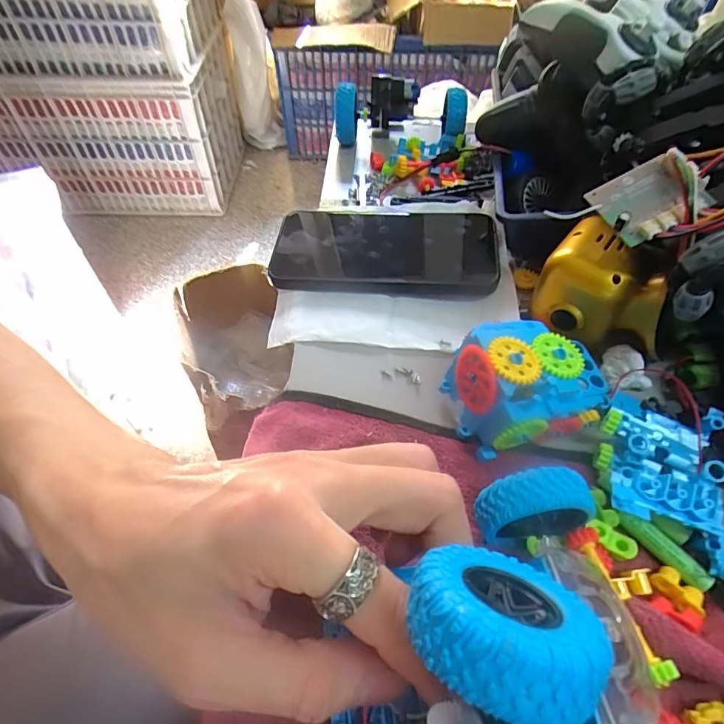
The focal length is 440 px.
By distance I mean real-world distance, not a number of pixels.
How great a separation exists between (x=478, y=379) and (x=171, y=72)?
146.8cm

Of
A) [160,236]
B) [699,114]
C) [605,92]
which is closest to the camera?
[699,114]

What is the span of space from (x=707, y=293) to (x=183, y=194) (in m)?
1.645

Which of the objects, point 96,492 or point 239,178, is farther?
point 239,178

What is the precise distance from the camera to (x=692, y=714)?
0.159 metres

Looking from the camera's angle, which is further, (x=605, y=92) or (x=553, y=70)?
(x=553, y=70)

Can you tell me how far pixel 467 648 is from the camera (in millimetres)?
93

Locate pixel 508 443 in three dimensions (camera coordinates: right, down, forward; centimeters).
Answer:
(7.4, 4.1, 22.1)

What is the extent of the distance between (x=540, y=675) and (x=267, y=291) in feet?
3.175

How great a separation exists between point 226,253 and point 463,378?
1.408 m

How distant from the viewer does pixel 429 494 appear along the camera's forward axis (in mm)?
148

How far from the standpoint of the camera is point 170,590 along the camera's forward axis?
130mm

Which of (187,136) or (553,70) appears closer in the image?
(553,70)

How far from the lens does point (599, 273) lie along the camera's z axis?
0.792 feet

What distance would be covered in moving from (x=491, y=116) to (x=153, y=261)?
1.372 metres

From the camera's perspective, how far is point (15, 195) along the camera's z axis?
3.036 feet

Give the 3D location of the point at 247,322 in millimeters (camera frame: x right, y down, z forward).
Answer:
(-268, -93, 1056)

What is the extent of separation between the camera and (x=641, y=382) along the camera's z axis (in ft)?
0.831

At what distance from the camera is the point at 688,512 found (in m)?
0.193

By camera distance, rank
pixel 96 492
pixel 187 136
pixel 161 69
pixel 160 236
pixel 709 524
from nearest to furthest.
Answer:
pixel 96 492 → pixel 709 524 → pixel 161 69 → pixel 187 136 → pixel 160 236

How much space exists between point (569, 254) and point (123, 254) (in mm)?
1536

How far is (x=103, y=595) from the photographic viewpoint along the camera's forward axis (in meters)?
0.142

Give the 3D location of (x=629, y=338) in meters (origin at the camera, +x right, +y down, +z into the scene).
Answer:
(0.160, -0.014, 0.262)
